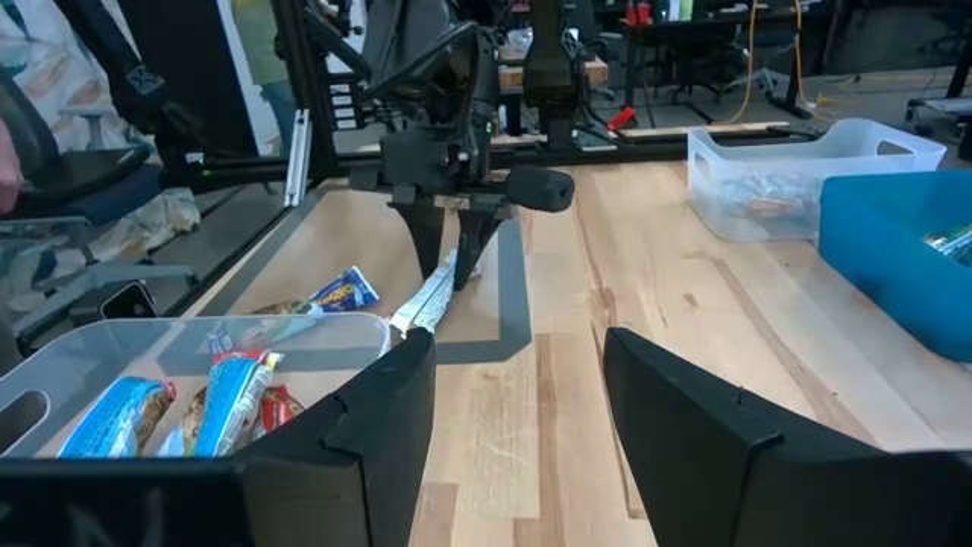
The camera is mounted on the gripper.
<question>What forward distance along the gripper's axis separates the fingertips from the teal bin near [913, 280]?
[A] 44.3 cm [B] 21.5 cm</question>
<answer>[B] 21.5 cm</answer>
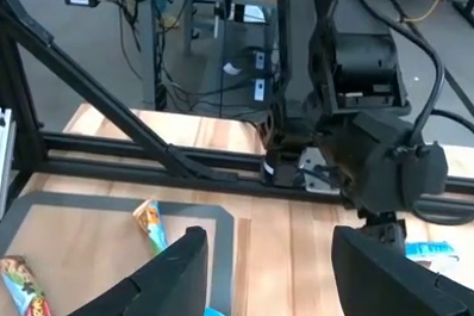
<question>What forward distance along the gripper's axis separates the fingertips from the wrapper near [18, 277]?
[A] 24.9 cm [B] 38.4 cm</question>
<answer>[A] 24.9 cm</answer>
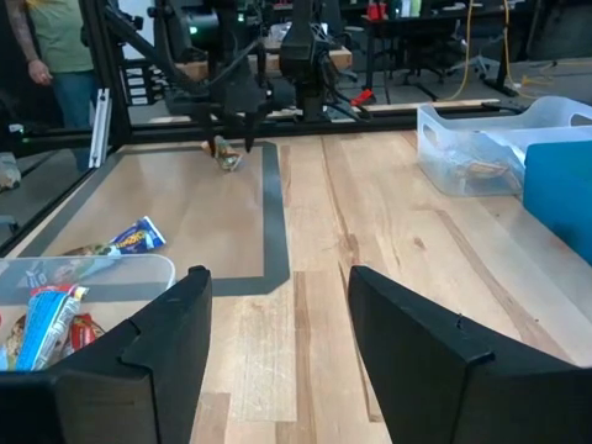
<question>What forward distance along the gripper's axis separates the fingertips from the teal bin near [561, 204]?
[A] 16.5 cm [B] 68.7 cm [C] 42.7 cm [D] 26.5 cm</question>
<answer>[D] 26.5 cm</answer>
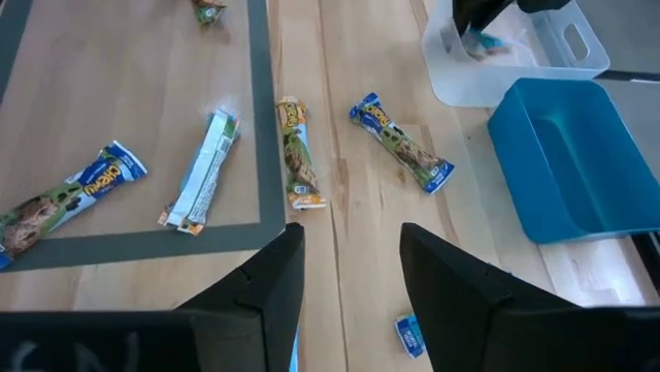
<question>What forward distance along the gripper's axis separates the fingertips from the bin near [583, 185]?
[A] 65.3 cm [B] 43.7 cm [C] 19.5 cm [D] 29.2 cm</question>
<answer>[D] 29.2 cm</answer>
